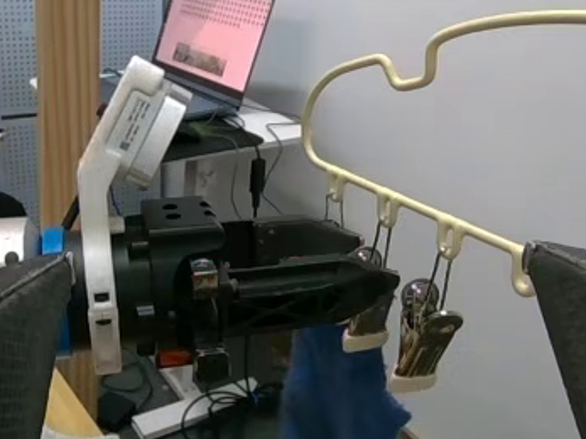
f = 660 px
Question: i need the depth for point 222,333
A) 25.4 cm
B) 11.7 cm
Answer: A

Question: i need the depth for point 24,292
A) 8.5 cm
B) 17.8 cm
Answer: A

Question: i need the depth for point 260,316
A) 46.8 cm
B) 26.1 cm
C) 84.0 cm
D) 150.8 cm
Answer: B

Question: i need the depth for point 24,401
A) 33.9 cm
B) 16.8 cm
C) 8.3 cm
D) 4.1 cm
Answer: C

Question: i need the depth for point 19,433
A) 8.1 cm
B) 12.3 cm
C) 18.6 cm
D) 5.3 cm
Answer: A

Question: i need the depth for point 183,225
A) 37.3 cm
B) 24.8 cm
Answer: B

